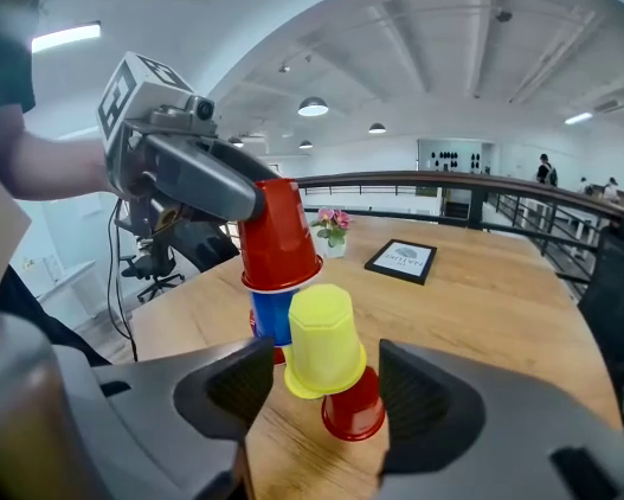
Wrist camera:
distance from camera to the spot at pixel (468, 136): 3497 mm
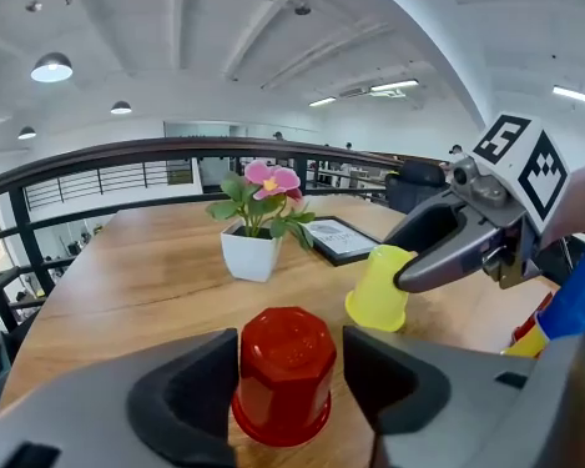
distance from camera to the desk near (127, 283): 200 mm
